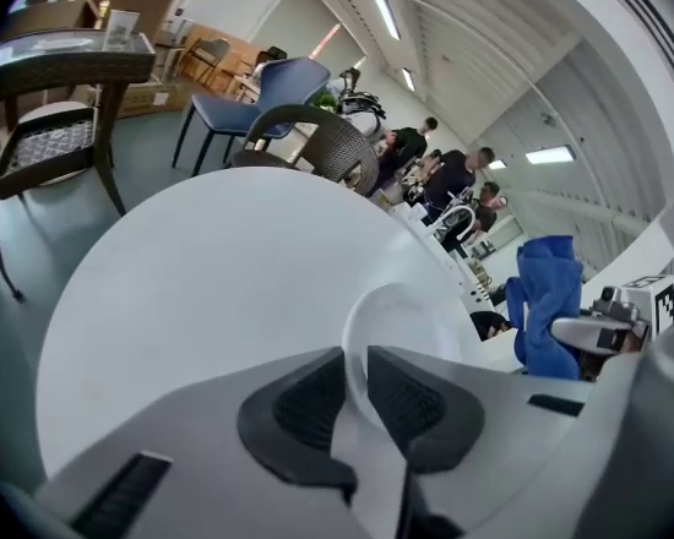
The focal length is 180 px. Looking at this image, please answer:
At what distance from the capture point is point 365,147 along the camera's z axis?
0.731 m

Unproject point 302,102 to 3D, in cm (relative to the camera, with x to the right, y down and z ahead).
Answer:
(-17.7, -76.2, 66.3)

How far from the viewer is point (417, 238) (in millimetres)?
1026

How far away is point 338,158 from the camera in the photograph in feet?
2.541

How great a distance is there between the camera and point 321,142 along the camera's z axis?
766 mm

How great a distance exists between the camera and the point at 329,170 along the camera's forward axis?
80.6 centimetres

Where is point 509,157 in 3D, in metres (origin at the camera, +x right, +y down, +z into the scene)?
(3.795, -2.497, 2.688)

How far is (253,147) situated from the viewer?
26.41 inches

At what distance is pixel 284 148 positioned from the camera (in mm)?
1105

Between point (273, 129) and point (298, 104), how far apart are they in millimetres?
199

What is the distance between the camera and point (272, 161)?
0.731 meters

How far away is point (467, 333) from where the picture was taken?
28.7 cm

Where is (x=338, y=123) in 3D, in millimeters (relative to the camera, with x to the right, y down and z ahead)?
(-4, -682, 720)
